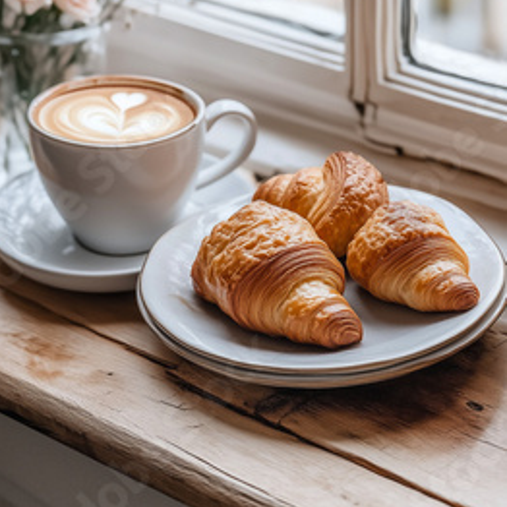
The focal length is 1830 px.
Prompt: Depth of the golden croissant at (x=275, y=277) from the viewer? In mm, please. A rough figure will do.
Response: 938 millimeters.

Prompt: Does the white coffee cup sit beyond the 500 millimeters mark from the camera? Yes or no?
Response: Yes.

Prompt: is the surface at (x=240, y=70) nearer to camera compared to the surface at (x=219, y=318)
Yes or no?
Response: No.

Prompt: From this vantage point, how far off is the surface at (x=477, y=242)? In mm, please. A rough figure will do.
Response: 1003 millimeters.

Prompt: The cup handle closer than 800 millimeters to the lens? Yes or no?
Response: No.

Prompt: Could you check if the white saucer at (x=59, y=246) is closer to the camera than 1500 millimeters? Yes or no?
Response: Yes.

Prompt: Report the depth value at the surface at (x=287, y=331). In mm, please. A rough figure will do.
Response: 937 millimeters.

